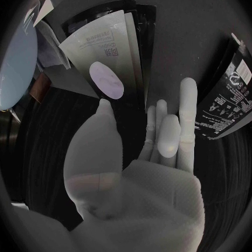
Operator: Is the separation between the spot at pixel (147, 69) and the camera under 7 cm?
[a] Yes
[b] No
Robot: [b]
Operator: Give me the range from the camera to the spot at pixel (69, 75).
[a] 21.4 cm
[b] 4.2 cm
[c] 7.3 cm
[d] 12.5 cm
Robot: [a]
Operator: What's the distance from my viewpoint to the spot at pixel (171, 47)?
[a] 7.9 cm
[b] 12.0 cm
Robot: [a]
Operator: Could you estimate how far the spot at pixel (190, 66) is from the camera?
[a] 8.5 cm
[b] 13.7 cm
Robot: [a]
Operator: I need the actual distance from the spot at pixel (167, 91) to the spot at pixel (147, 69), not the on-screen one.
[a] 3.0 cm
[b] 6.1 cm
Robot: [b]
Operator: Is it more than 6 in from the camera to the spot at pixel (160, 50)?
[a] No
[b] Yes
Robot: [a]
